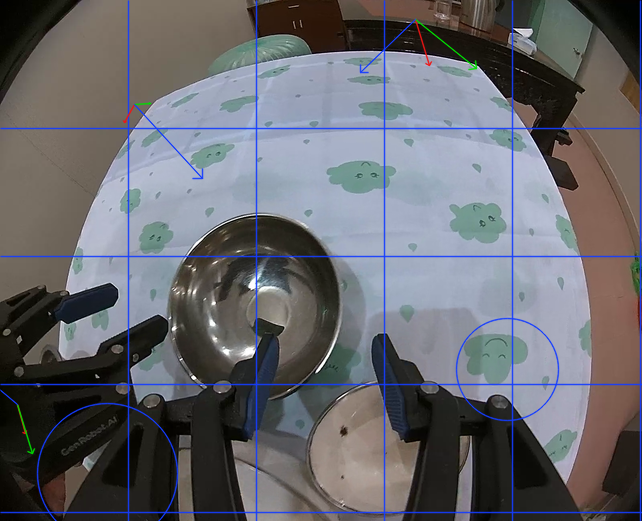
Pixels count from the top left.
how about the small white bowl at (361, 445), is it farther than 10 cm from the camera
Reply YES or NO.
YES
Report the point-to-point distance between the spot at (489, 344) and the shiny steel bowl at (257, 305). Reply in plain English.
Measured in 3D, the distance from the spot at (489, 344) to the shiny steel bowl at (257, 305) is 19.7 cm.
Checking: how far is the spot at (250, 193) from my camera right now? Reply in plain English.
From the viewpoint of this photo, the spot at (250, 193) is 24.8 cm away.
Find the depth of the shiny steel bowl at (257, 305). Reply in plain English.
The z-distance from the camera to the shiny steel bowl at (257, 305) is 18.3 cm.
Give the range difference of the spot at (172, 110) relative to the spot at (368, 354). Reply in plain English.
Measured from the camera, the spot at (172, 110) sits behind the spot at (368, 354) by 17.7 cm.
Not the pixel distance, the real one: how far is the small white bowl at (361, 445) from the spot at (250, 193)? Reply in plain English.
A straight line from the small white bowl at (361, 445) to the spot at (250, 193) would be 26.5 cm long.
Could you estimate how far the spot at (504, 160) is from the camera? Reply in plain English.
Along the camera's viewing axis, the spot at (504, 160) is 22.0 cm out.
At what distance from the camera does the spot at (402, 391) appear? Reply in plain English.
The distance from the camera to the spot at (402, 391) is 7.6 cm.
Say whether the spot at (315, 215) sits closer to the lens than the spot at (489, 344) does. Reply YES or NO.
NO
